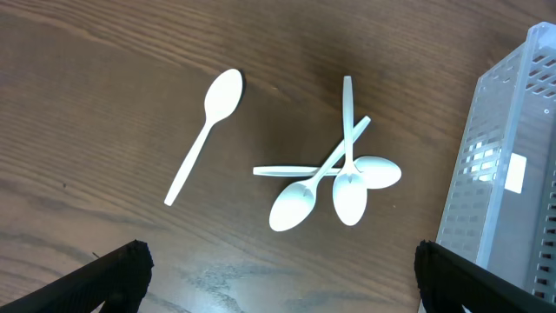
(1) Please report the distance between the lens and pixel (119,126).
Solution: 324 millimeters
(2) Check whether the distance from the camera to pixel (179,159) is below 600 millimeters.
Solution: yes
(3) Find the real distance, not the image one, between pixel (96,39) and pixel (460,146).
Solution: 460 millimeters
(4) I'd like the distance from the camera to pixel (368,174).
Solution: 313 millimeters
